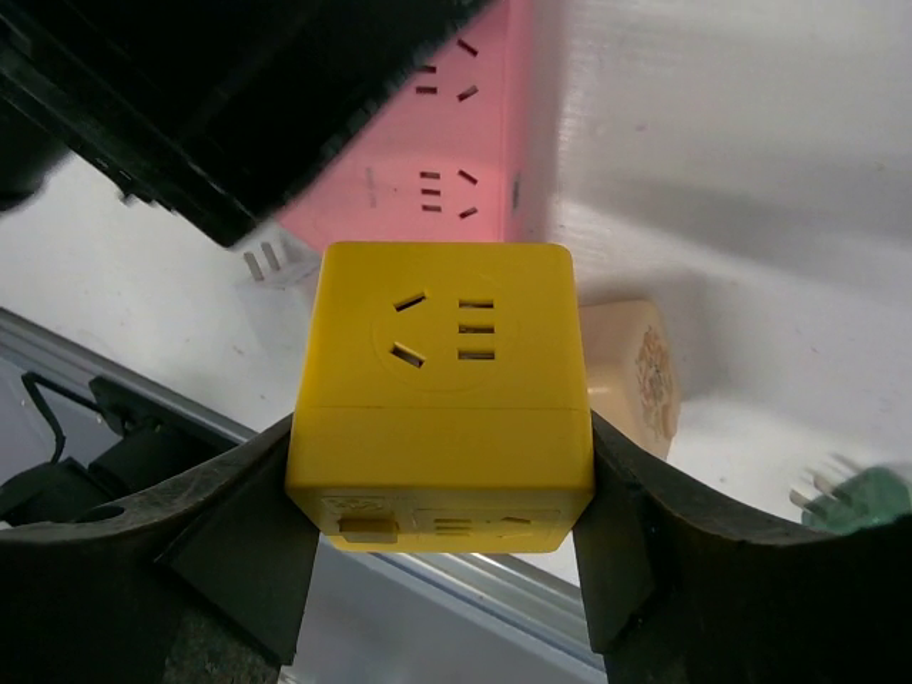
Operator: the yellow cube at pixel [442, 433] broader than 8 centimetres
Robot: no
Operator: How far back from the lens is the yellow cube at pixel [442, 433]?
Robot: 10.5 centimetres
